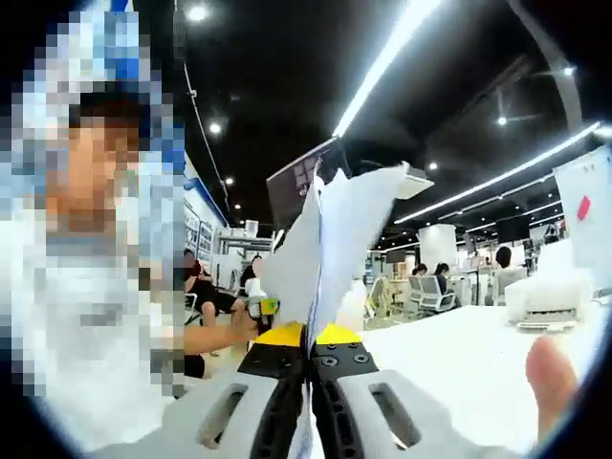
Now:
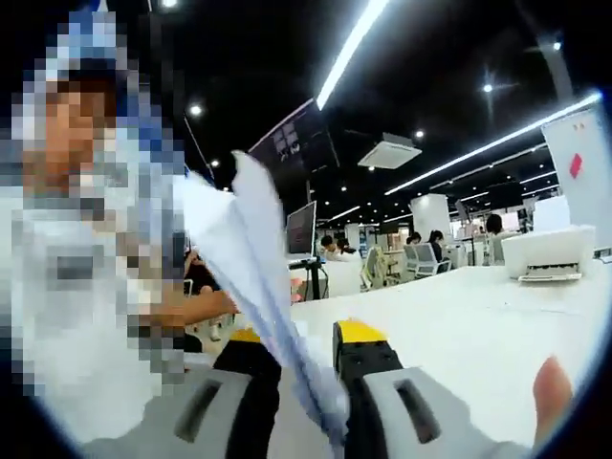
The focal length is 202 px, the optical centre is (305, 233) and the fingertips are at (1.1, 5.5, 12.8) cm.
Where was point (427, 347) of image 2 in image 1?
[429, 378]
